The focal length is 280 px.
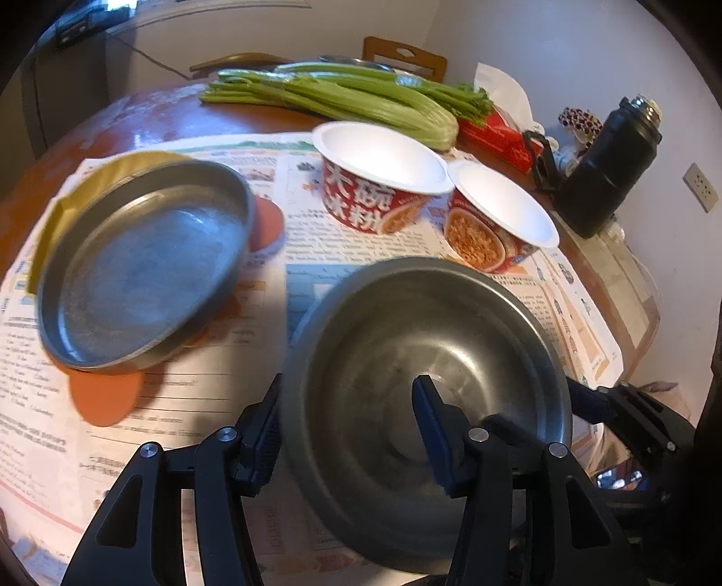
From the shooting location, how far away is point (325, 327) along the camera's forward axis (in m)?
0.10

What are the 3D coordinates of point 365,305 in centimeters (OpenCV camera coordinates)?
(0.4, -0.1, 12.3)

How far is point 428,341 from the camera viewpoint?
0.14 metres

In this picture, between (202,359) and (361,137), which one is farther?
(361,137)

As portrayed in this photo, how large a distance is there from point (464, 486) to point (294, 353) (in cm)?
7.2

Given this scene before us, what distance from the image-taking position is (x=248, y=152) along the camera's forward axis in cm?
23.0

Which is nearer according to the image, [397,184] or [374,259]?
[397,184]

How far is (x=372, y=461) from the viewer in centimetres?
11.2

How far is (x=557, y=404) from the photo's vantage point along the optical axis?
11.1 cm

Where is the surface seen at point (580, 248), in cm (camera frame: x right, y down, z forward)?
(34.4, -9.3, 31.9)

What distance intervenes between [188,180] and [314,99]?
10.01 inches

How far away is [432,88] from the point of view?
31.4cm

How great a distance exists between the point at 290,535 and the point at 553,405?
14.4cm

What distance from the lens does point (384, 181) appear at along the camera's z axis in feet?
0.48

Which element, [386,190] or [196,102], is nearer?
[386,190]

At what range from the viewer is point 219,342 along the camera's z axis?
0.13m

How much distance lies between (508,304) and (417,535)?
120mm
